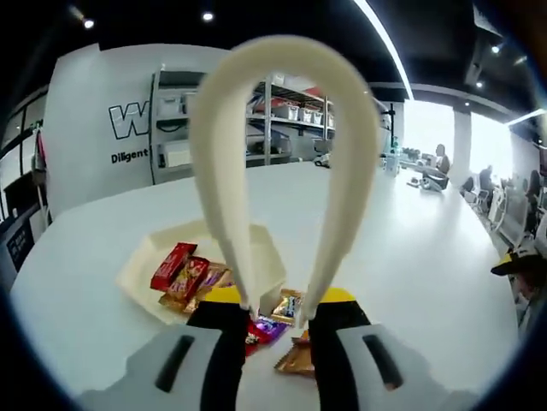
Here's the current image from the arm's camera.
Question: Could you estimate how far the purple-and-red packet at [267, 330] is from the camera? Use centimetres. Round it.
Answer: Approx. 13 cm

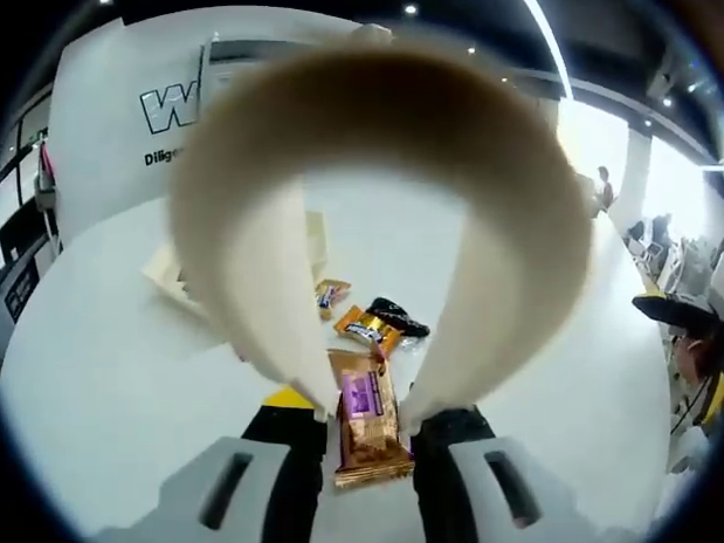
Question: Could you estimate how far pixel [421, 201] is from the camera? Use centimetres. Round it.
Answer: Approx. 47 cm

